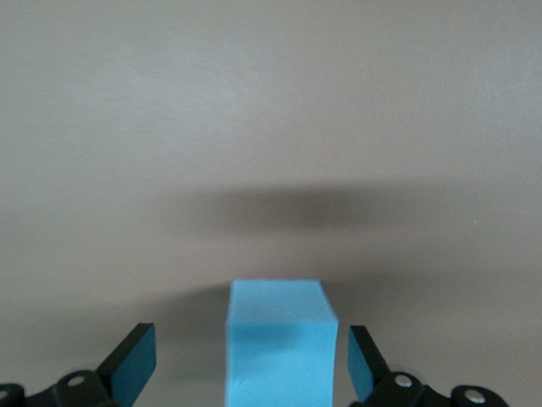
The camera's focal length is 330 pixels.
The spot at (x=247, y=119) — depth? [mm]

204

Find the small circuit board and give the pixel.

not in frame

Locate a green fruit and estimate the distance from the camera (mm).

no green fruit visible

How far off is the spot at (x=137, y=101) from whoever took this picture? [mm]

198

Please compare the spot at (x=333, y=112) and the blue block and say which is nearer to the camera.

blue block

